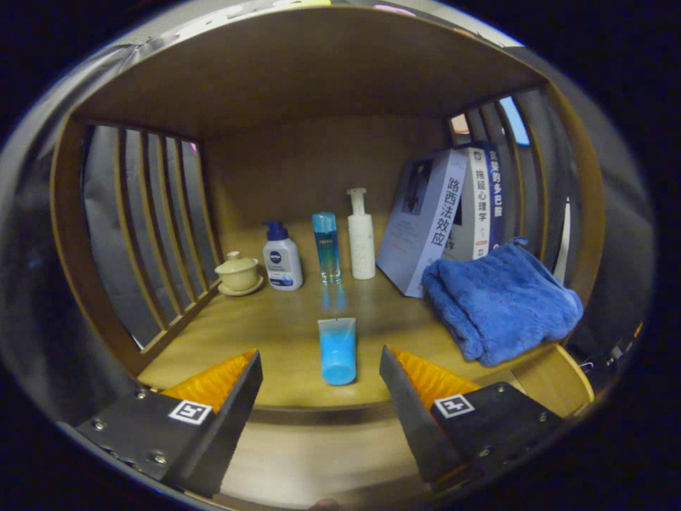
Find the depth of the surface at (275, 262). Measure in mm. About 387 millimetres.
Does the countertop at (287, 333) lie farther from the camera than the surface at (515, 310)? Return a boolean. True
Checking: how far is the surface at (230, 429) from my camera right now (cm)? About 6.0 centimetres.
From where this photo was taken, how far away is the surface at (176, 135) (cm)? About 28.5 centimetres.
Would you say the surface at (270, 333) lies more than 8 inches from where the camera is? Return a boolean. True
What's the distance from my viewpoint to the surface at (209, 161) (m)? About 0.400 metres.
